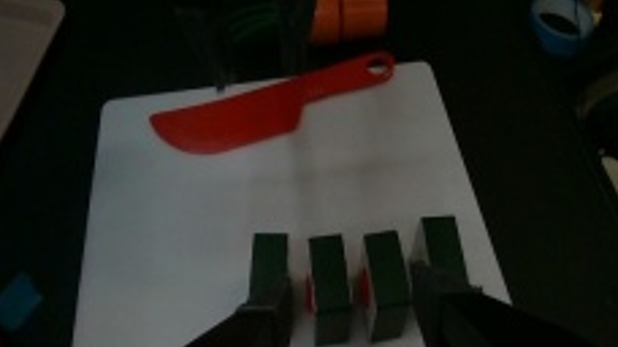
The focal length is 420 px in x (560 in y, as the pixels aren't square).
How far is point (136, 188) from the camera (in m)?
0.280
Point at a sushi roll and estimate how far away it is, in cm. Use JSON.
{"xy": [386, 277], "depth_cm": 21.8}
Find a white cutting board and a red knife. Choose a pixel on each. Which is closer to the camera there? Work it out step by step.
White cutting board: at (180, 226), depth ≈ 26.9 cm
Red knife: at (261, 117), depth ≈ 30.8 cm
Compare the depths: 26.9 < 30.8
Closer: white cutting board
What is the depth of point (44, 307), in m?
0.243
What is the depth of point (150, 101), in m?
0.313
